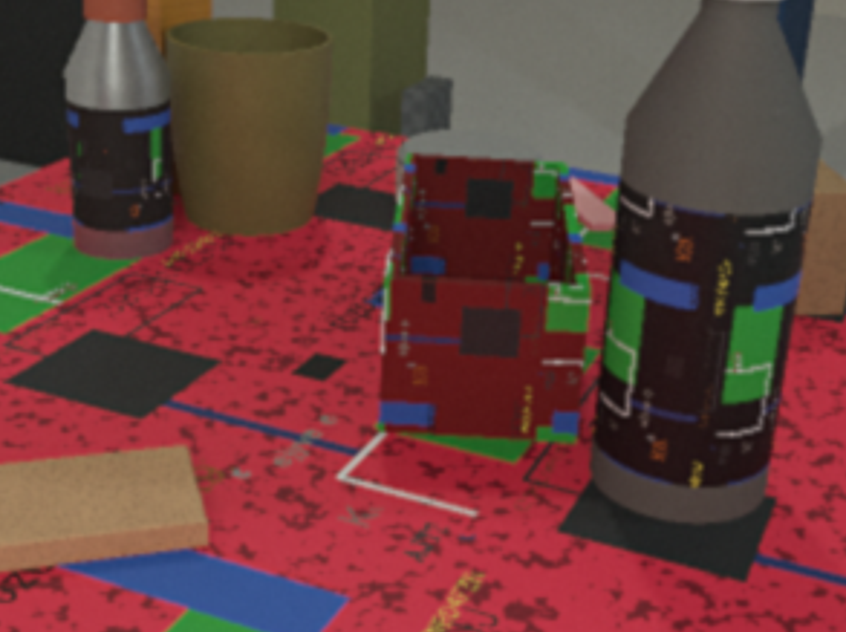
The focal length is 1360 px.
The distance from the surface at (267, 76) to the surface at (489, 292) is 232 mm.
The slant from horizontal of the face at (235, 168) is 84°.
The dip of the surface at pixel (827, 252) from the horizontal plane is 90°.
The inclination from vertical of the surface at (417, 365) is 0°.
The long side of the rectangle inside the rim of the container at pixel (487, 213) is 152 mm.
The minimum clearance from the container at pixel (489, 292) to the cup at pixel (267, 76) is 76 mm.
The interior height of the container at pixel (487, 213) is 61 mm.
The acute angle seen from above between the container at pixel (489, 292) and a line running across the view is 88°.
